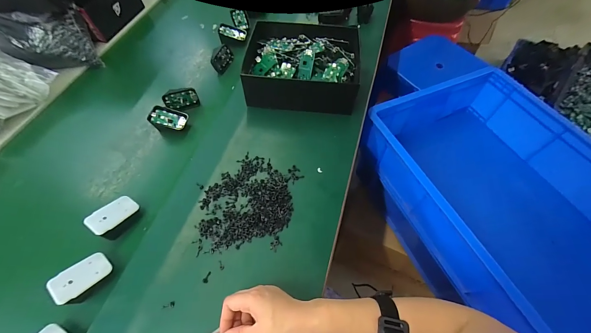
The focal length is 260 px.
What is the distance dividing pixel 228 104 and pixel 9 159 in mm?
428

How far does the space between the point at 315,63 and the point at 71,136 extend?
56.1 cm

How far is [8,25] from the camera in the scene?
1.806ft

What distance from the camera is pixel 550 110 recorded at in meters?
0.575

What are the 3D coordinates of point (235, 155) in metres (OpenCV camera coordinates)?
(-0.115, -0.021, 0.502)

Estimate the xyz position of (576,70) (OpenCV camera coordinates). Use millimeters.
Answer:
(899, -307, 831)

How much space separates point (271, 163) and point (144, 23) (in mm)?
596

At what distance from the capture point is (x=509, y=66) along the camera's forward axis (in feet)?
4.375

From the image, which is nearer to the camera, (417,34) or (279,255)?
(279,255)

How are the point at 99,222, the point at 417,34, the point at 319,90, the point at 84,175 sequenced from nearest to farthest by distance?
the point at 99,222, the point at 319,90, the point at 84,175, the point at 417,34

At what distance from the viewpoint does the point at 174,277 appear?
39.1 centimetres

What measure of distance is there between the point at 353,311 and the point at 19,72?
75.9cm

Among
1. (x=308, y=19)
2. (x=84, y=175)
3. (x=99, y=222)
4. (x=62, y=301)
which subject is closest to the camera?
(x=62, y=301)

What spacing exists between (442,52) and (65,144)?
1.094 meters

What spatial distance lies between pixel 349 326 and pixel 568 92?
3.305 feet

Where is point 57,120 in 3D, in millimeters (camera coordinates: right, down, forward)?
(-516, -99, 564)

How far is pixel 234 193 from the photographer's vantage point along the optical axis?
0.463 meters

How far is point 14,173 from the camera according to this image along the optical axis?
49.9cm

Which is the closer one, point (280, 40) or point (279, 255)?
point (279, 255)

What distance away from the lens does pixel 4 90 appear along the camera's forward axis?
1.702 ft

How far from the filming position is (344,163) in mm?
491

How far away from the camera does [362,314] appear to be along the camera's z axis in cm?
31.2
